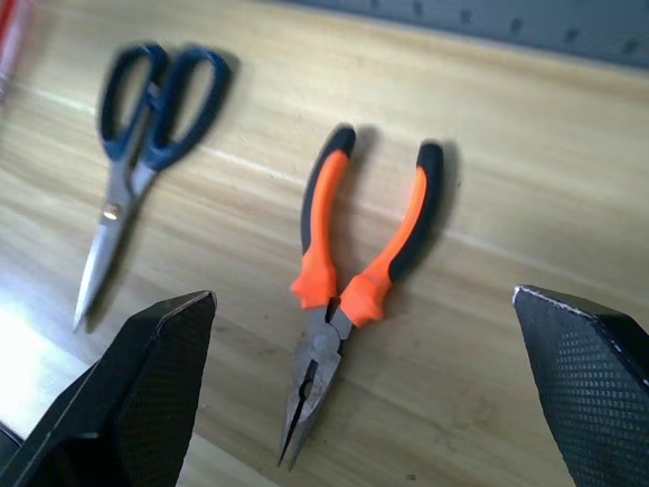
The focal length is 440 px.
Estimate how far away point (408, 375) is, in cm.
19.0
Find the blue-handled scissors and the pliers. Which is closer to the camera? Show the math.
Blue-handled scissors: at (143, 139), depth ≈ 26.1 cm
Pliers: at (332, 318), depth ≈ 19.7 cm
Compare the depths: 19.7 < 26.1
Closer: pliers
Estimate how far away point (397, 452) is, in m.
0.186
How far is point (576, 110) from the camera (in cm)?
19.5
